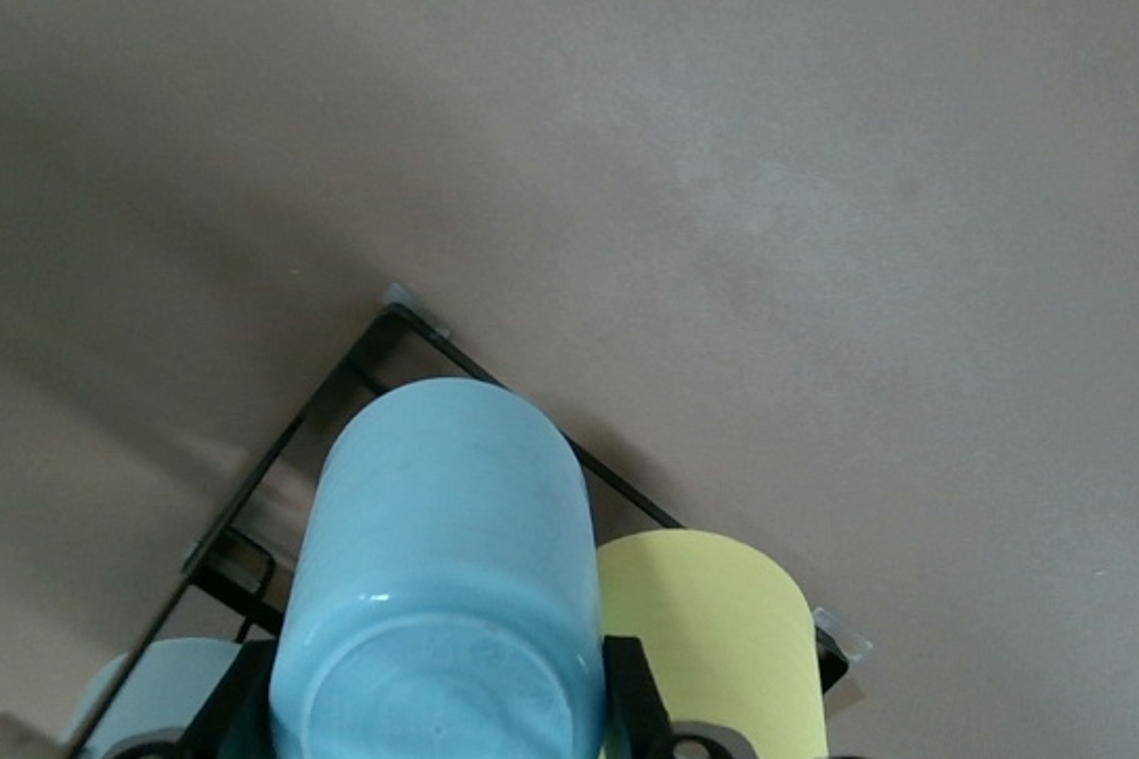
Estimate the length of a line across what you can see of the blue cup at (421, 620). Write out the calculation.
Physical size ≈ 5.3 cm
Opposite edges: (286, 620), (598, 620)
Apparent size = 598 - 286 = 312 px
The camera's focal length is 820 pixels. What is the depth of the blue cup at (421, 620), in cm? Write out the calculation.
Depth = focal length · physical size / apparent size = 820 · 5.3 / 312 = 13.9 cm
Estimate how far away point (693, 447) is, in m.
0.304
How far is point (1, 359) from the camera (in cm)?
29.2
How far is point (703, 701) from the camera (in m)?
0.191
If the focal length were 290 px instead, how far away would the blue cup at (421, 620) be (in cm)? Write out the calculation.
Depth = focal length · physical size / apparent size = 290 · 5.3 / 312 = 4.9 cm
